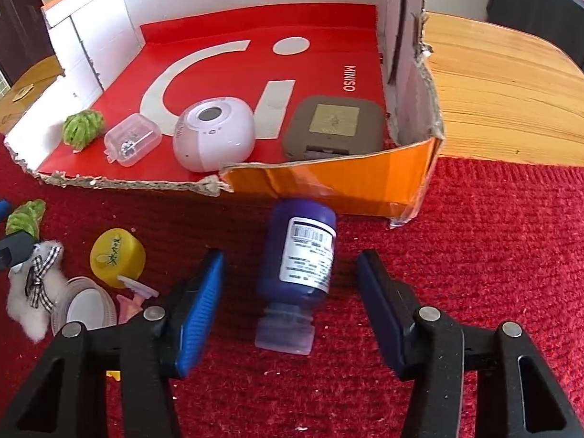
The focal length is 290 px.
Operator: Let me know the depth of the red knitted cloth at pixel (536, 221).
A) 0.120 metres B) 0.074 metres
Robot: A) 0.120 metres
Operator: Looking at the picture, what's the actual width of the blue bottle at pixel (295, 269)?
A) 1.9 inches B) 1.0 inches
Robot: B) 1.0 inches
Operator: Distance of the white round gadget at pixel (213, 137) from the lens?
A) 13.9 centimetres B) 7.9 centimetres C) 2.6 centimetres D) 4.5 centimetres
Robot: A) 13.9 centimetres
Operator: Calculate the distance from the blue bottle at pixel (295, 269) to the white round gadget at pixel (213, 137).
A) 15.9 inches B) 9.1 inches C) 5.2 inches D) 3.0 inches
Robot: D) 3.0 inches
